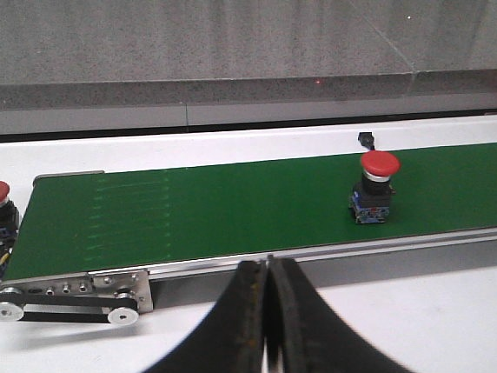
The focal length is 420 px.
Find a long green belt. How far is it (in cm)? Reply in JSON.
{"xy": [91, 222], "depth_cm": 44.5}
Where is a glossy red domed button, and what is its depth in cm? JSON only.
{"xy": [379, 163], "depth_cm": 43.3}
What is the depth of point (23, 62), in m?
0.651
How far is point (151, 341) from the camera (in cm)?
42.1
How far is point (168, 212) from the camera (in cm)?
45.9
